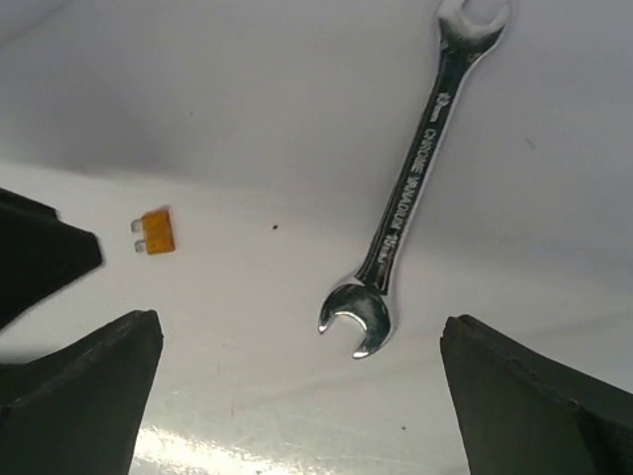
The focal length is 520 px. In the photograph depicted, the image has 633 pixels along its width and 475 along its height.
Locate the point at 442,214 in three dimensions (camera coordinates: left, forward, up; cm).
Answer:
(-5.2, 21.8, 0.9)

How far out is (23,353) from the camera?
0.251 meters

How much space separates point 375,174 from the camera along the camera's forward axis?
22.3 centimetres

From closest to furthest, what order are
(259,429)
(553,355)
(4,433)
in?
(4,433), (553,355), (259,429)

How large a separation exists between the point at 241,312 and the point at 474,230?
106mm

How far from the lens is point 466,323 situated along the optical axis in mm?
133

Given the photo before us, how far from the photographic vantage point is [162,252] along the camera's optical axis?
0.783 feet

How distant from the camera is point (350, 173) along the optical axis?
0.225 metres

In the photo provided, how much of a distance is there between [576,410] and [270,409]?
6.75 inches

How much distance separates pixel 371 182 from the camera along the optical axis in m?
0.223

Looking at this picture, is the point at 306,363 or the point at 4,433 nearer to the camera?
the point at 4,433

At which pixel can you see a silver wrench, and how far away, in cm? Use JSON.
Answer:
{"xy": [415, 168], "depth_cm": 21.9}

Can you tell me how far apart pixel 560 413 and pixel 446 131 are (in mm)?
154

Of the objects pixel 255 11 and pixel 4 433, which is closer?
pixel 4 433

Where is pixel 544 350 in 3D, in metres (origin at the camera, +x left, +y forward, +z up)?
(-0.094, 0.213, -0.046)

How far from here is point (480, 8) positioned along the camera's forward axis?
0.700 feet

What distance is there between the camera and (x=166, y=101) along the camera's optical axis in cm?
23.8

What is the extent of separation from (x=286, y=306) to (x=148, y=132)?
10.1cm
